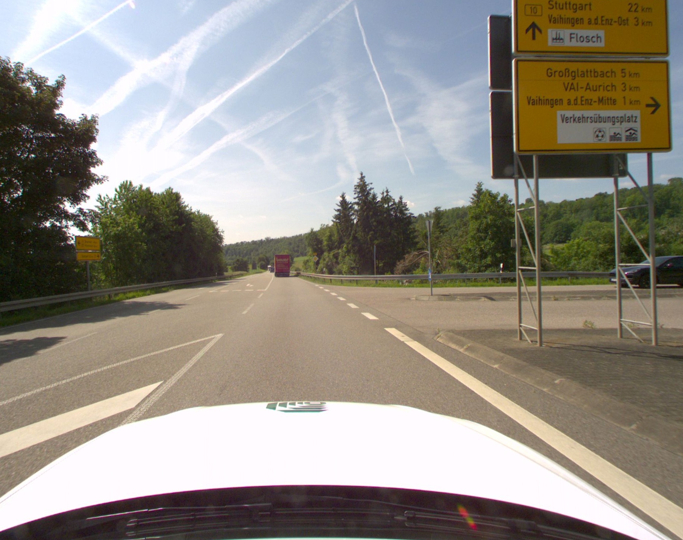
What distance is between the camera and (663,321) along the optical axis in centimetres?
1048

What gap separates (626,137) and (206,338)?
823 cm

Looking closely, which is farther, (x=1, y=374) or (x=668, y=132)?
(x=668, y=132)

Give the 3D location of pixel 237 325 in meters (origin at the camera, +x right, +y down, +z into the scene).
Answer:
(-2.69, 1.40, 9.05)

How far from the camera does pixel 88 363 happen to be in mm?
5448

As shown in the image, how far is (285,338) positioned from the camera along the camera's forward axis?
25.0 ft

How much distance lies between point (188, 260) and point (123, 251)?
54.9 feet

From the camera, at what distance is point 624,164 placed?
7480 millimetres

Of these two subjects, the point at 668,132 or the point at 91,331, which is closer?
the point at 668,132

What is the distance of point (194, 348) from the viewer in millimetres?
6534

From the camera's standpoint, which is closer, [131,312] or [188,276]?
[131,312]

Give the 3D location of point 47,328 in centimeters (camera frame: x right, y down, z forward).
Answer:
(-840, 166, 938)

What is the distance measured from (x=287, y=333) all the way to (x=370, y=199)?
140ft

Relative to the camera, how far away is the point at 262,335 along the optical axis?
775cm

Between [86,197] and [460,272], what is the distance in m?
25.5

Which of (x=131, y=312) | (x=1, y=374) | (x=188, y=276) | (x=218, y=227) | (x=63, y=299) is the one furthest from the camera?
(x=218, y=227)

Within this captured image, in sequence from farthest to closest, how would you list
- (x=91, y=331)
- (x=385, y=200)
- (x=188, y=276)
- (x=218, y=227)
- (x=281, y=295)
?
(x=218, y=227), (x=385, y=200), (x=188, y=276), (x=281, y=295), (x=91, y=331)

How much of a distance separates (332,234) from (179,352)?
62.0m

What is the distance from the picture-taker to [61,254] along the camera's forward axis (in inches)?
641

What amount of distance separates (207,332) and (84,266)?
1512 cm

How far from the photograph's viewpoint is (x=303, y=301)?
51.6 ft

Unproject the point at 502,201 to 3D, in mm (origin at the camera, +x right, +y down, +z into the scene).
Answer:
(12220, -5306, 30590)

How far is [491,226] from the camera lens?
29.9 m
